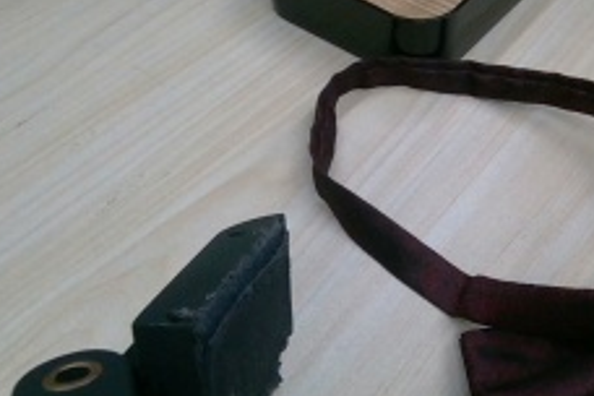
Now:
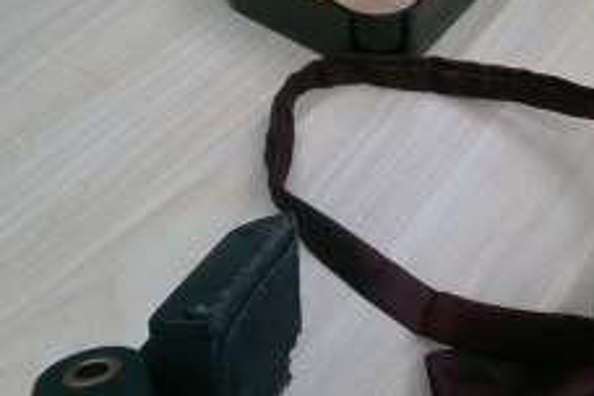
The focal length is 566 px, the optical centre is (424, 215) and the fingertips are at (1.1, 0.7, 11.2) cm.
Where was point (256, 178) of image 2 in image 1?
[300, 169]
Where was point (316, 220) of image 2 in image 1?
[358, 206]
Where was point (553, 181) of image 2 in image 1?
[582, 179]
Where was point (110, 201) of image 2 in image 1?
[164, 187]
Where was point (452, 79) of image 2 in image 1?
[486, 82]
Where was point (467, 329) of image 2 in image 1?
[501, 309]
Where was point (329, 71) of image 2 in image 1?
[369, 73]
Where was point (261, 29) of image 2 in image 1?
[306, 35]
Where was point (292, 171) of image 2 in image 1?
[334, 163]
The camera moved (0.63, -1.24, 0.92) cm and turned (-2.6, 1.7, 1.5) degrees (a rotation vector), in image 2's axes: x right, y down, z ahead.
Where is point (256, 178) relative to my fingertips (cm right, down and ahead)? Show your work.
Match in image 1: (300, 169)
Lens distortion: small
Corrected for the turn = (300, 169) rotated by (2.6, -1.7, -1.5) degrees = (280, 146)
Parallax in y = 146 - 178 = -32 px
Pixels from centre = 146 - 215 = -69 px
Depth = (focal length · move down - pixels from centre · move ahead) / parallax = (566 · (-1.24) - (-69) · 0.92) / (-32) = (-701.84 - (-63.48)) / (-32) = -638.36 / (-32) = 19.9 cm
Right of the camera = (x - centre x) · depth / focal length = (256 - 424) · 19.9 / 566 = -5.9 cm
Down from the camera = (y - centre y) · depth / focal length = (178 - 215) · 19.9 / 566 = -1.3 cm
Offset = (right, down, depth) - fingertips = (-5.9, -1.3, 19.9) - (1.1, 0.7, 11.2) = (-7.0, -2.0, 8.7) cm
Would the fingertips close on that exact spot? no
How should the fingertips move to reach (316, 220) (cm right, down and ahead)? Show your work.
Match in image 1: (358, 206)
Lens distortion: small
Corrected for the turn = (358, 206) rotated by (2.6, -1.7, -1.5) degrees = (340, 182)
Parallax in y = 182 - 220 = -38 px
Pixels from centre = 182 - 215 = -33 px
Depth = (focal length · move down - pixels from centre · move ahead) / parallax = (566 · (-1.24) - (-33) · 0.92) / (-38) = (-701.84 - (-30.36)) / (-38) = -671.48 / (-38) = 17.7 cm
Right of the camera = (x - centre x) · depth / focal length = (316 - 424) · 17.7 / 566 = -3.4 cm
Down from the camera = (y - centre y) · depth / focal length = (220 - 215) · 17.7 / 566 = 0.2 cm
Offset = (right, down, depth) - fingertips = (-3.4, 0.2, 17.7) - (1.1, 0.7, 11.2) = (-4.5, -0.5, 6.5) cm
Would the fingertips close on that exact spot? no
